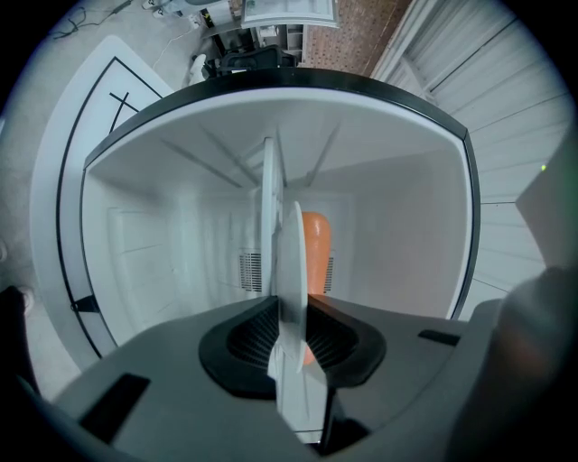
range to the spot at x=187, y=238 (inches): 10.4
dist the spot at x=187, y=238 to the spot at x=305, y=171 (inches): 11.3
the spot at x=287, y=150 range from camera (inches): 4.7
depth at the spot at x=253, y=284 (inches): 10.5
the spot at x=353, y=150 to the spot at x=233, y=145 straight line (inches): 4.3
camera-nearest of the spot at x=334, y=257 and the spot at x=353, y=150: spot at x=353, y=150
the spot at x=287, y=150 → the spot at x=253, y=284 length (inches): 10.0
